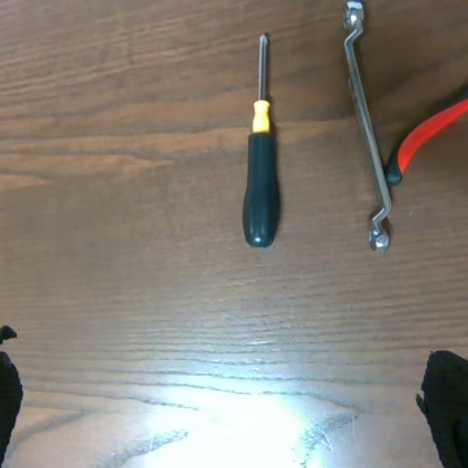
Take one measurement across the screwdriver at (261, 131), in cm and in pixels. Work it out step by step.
True span ≈ 15.0 cm
Opposite edges: (261, 37), (261, 247)
Span in the image = 247 - 37 = 210 px
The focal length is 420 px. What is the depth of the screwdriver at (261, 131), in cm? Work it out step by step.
Distance from the camera = focal length × true span / span in the image = 420 × 15.0 / 210 = 30.0 cm
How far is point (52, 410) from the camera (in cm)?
32.2
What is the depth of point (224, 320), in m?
0.293
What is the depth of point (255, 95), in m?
0.298
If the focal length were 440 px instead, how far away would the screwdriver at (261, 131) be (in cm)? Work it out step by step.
Distance from the camera = focal length × true span / span in the image = 440 × 15.0 / 210 = 31.4 cm
